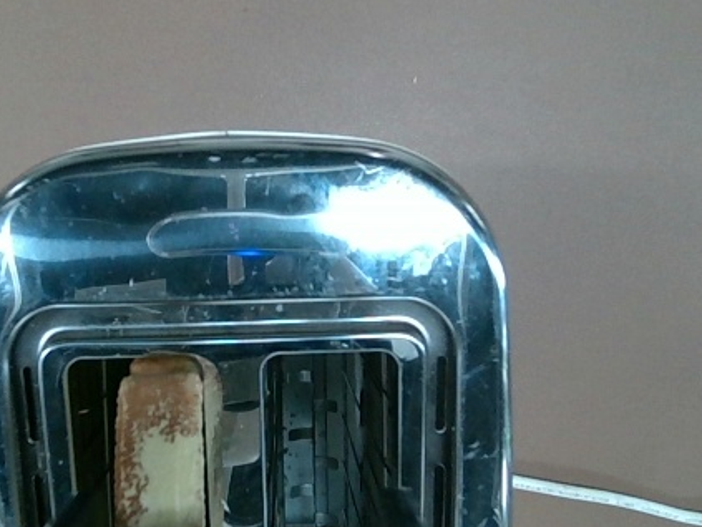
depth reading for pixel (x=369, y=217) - 16.7 cm
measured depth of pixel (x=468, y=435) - 17.9 cm
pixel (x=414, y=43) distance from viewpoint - 33.8 cm
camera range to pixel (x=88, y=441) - 17.0 cm
